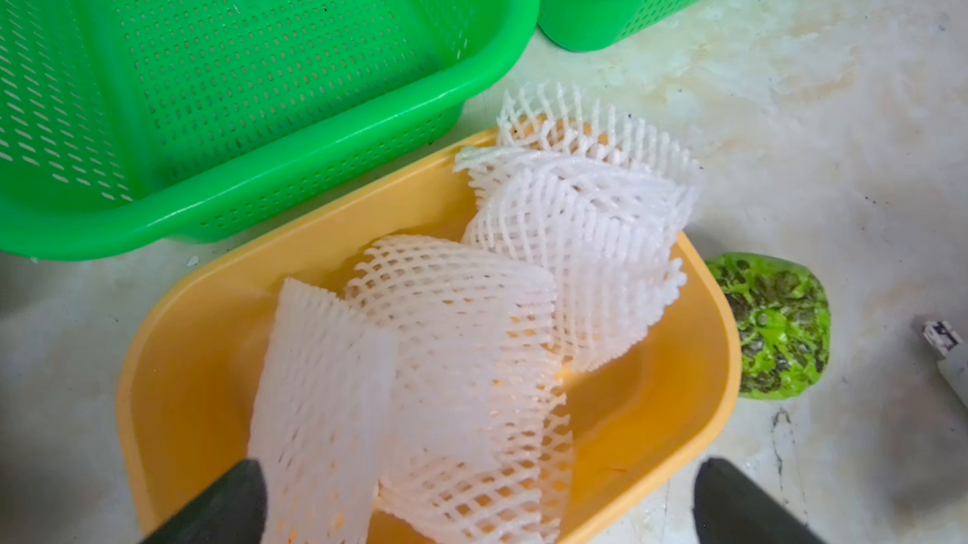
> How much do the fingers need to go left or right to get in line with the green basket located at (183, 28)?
20.2 cm to the left
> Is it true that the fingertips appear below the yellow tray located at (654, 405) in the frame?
yes
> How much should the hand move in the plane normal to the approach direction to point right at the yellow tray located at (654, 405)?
9.0 cm to the right / 8.8 cm down
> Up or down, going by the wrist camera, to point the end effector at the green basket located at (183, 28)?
up
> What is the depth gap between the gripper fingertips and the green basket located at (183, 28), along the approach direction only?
26.9 cm
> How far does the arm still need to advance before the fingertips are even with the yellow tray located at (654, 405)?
10.4 cm
